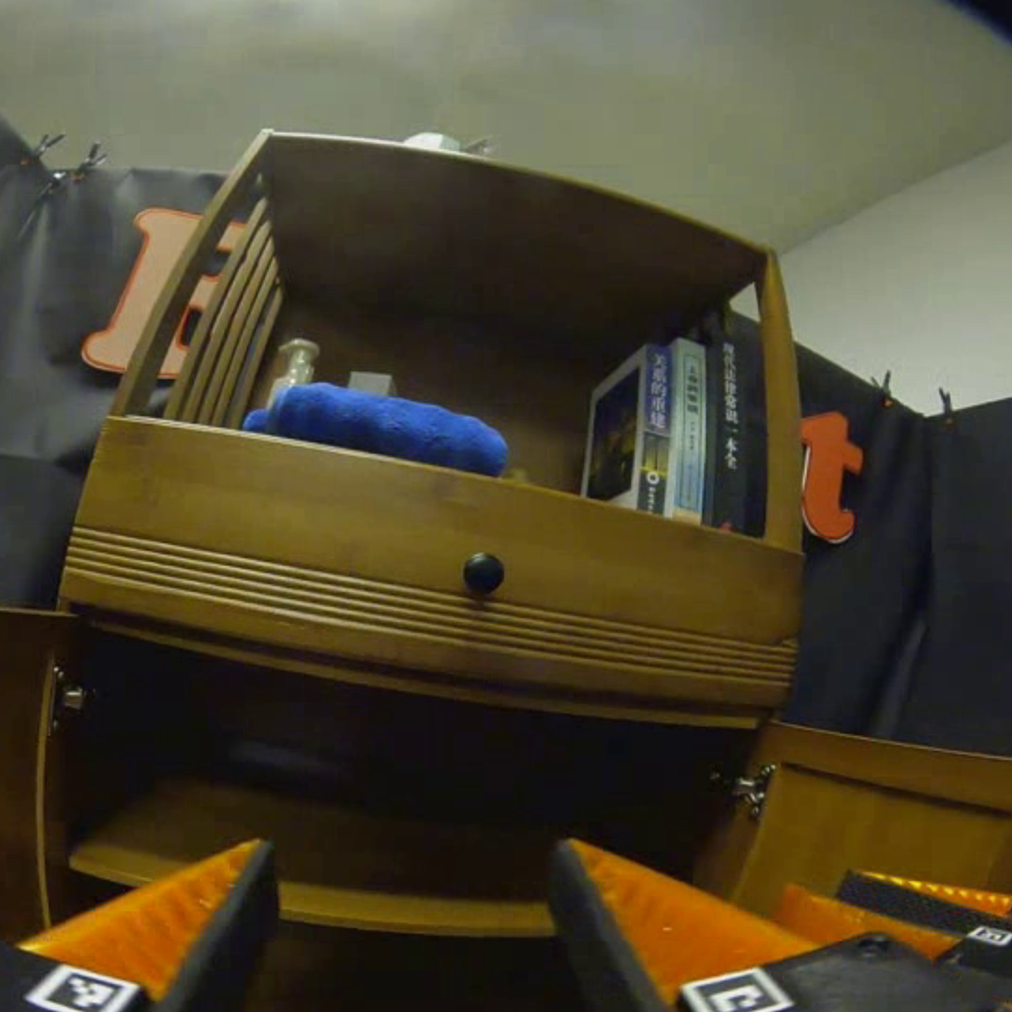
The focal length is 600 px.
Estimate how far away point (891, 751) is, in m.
0.26
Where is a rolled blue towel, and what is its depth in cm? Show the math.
Position in the image: (378, 426)
Edges: (270, 404), (508, 448)
Span in the image = sqrt((508 - 270)**2 + (448 - 404)**2) = 242 px
Physical span ~ 17.1 cm
Distance = focal length * physical span / span in the image = 600 * 17.1 / 242 = 42.4 cm
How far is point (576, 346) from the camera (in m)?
0.75
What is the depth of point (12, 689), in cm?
30.0
